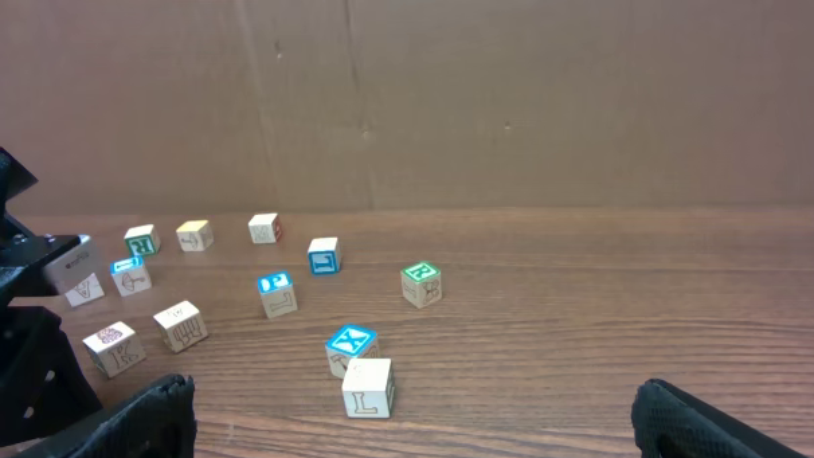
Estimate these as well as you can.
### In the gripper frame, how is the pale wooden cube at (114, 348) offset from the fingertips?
left 259 mm, down 159 mm, forward 214 mm

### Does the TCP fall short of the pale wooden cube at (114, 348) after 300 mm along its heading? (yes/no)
no

